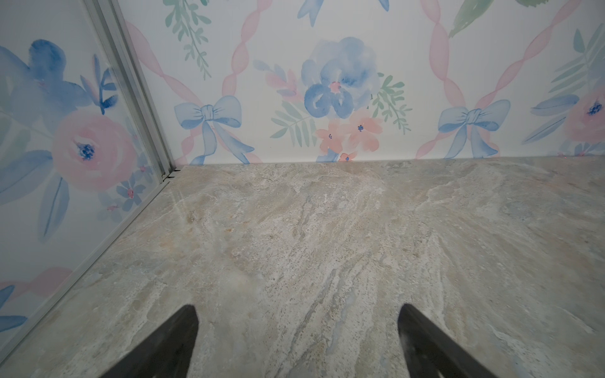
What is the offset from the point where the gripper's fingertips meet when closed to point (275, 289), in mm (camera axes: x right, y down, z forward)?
(-25, 47, 133)

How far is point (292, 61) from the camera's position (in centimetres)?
40.7

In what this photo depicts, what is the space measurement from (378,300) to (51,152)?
439 mm

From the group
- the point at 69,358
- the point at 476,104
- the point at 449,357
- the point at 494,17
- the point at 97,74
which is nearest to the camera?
the point at 449,357

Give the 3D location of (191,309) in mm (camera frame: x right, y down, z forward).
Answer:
(-46, 47, 91)

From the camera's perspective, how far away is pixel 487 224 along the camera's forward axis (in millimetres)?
297

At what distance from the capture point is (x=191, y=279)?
9.48 inches

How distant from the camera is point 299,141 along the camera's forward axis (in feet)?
1.587

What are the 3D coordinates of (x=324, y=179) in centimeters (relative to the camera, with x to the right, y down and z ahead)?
(5.0, -2.3, 40.7)

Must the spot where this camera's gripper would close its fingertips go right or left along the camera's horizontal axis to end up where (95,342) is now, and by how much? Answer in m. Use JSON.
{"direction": "left", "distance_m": 0.185}

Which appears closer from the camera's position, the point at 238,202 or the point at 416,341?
the point at 416,341

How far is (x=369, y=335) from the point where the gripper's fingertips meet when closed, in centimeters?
13.4

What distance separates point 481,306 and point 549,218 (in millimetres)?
217

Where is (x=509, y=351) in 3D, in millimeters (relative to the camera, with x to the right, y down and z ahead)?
(178, 125, 177)

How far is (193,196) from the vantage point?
372 millimetres

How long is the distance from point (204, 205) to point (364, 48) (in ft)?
1.291

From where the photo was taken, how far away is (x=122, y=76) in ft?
1.255

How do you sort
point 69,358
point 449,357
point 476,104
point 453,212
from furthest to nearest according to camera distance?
point 476,104 > point 453,212 > point 69,358 > point 449,357

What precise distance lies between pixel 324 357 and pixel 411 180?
32.1cm

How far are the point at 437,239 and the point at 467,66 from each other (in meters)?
0.353

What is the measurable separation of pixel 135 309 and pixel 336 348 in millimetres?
201

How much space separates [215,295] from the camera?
224 mm

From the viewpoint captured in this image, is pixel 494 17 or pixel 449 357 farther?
pixel 494 17

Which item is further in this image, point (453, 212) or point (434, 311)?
point (453, 212)

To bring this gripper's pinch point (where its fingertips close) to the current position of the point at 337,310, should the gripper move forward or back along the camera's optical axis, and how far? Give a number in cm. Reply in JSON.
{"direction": "forward", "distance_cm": 11.3}

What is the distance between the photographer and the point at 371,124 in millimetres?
467

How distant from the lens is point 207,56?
40.0 cm
